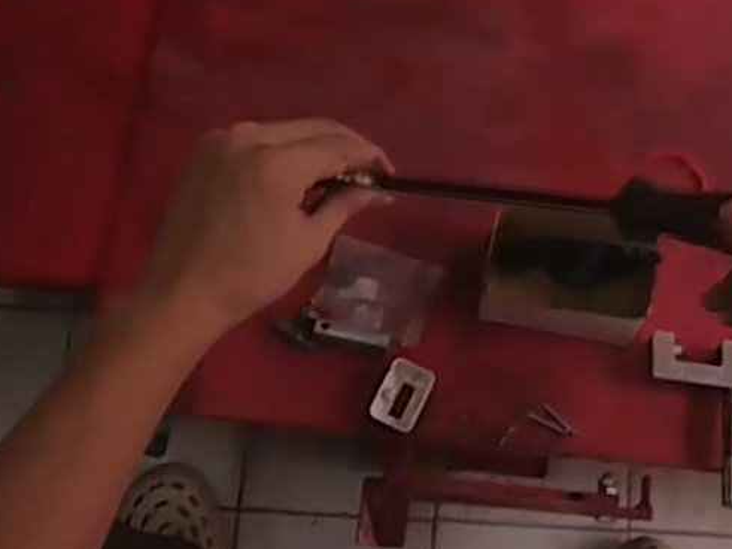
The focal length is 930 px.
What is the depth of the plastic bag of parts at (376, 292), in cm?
82.5
